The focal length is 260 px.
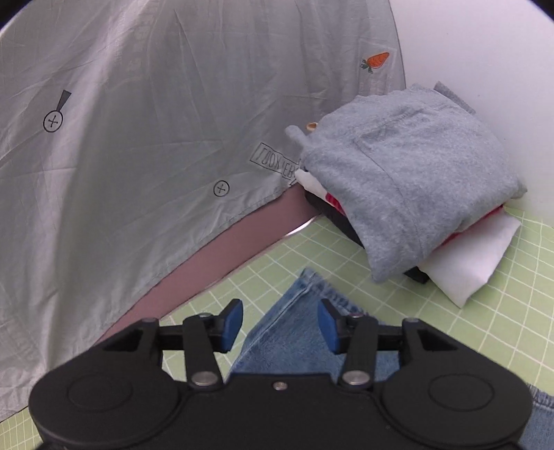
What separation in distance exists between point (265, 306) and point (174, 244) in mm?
169

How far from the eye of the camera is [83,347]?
297 mm

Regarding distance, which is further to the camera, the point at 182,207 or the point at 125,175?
the point at 182,207

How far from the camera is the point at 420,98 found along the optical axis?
11.50 inches

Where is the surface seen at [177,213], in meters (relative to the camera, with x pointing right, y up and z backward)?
(-0.161, 0.041, -0.370)

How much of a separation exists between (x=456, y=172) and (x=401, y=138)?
0.077 metres

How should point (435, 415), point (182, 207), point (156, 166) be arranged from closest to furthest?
point (435, 415) < point (156, 166) < point (182, 207)

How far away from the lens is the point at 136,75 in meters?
0.236

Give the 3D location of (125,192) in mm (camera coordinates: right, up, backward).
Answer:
(-218, 65, -306)

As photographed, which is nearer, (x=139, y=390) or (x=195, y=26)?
(x=139, y=390)

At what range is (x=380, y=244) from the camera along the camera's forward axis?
0.221 metres

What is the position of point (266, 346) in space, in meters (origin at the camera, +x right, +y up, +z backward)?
(-0.020, -0.128, -0.293)

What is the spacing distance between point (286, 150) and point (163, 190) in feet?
0.730

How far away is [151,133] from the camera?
296 mm

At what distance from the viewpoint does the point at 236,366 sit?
0.275 m

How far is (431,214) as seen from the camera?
0.687 ft

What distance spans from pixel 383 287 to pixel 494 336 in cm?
16.7

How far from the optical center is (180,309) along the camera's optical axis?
0.371m

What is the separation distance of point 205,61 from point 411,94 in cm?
30.4

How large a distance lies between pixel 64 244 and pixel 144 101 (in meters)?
0.217

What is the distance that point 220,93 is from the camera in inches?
12.87

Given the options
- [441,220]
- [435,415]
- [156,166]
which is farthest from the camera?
[156,166]

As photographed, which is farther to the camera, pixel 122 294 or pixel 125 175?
pixel 122 294
